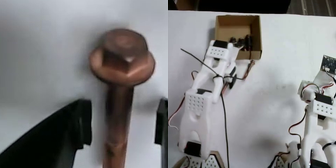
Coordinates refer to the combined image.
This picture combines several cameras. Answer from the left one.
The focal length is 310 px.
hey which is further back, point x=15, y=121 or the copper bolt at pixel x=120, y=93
point x=15, y=121

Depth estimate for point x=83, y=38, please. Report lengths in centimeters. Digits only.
11.8

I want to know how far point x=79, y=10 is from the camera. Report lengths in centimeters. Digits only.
11.1

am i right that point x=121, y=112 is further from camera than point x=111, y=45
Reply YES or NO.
YES

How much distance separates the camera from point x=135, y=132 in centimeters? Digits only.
14.9

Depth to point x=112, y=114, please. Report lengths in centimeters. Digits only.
13.1

